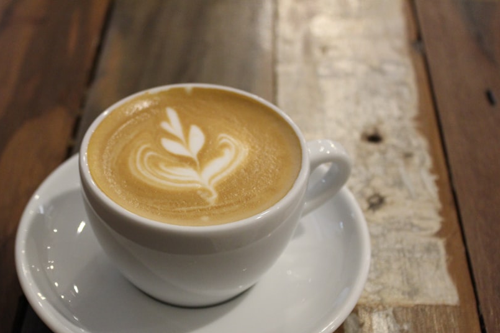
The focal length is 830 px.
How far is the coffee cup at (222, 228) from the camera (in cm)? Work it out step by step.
Opposite edges: (79, 171), (351, 171)
Real span ~ 11.3 cm
Span in pixels = 351 - 79 = 272 px
Depth = focal length * real span / span in pixels = 830 * 11.3 / 272 = 34.5 cm
